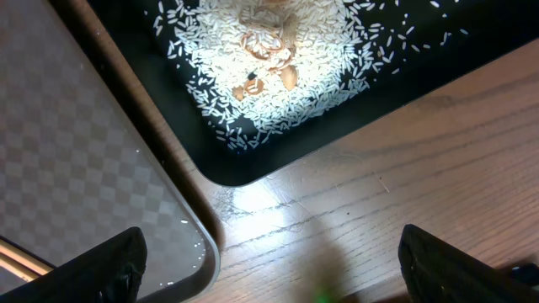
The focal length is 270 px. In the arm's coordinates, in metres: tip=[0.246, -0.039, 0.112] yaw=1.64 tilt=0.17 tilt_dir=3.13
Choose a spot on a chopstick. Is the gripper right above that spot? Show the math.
Chopstick: at (18, 257)
Where the gripper would land: (265, 167)
Offset right in the picture: about -0.221 m
Offset up in the picture: about -0.099 m
Picture right, in the arm's axes = (cos(yaw), sin(yaw)) = (cos(1.64), sin(1.64)) = (-0.069, 0.998)
Picture up, in the arm's axes = (-sin(yaw), cos(yaw)) = (-0.998, -0.069)
Move = offset right * picture right + offset up * picture up = -0.221 * (-0.069, 0.998) + (-0.099) * (-0.998, -0.069) = (0.114, -0.214) m
Target = tip + move = (0.246, -0.039) + (0.114, -0.214) = (0.360, -0.253) m
Distance to move = sqrt(0.114^2 + (-0.214)^2) = 0.242 m
Lined up (within 0.02 m)? 0.242 >= 0.02, so no
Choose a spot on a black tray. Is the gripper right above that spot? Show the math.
Black tray: at (500, 21)
Where the gripper would land: (265, 167)
Offset right in the picture: about 0.159 m
Offset up in the picture: about 0.095 m
Picture right, in the arm's axes = (cos(yaw), sin(yaw)) = (cos(1.64), sin(1.64)) = (-0.069, 0.998)
Picture up, in the arm's axes = (-sin(yaw), cos(yaw)) = (-0.998, -0.069)
Move = offset right * picture right + offset up * picture up = 0.159 * (-0.069, 0.998) + 0.095 * (-0.998, -0.069) = (-0.106, 0.152) m
Target = tip + move = (0.246, -0.039) + (-0.106, 0.152) = (0.140, 0.113) m
Distance to move = sqrt((-0.106)^2 + 0.152^2) = 0.185 m
Lined up (within 0.02 m)? 0.185 >= 0.02, so no
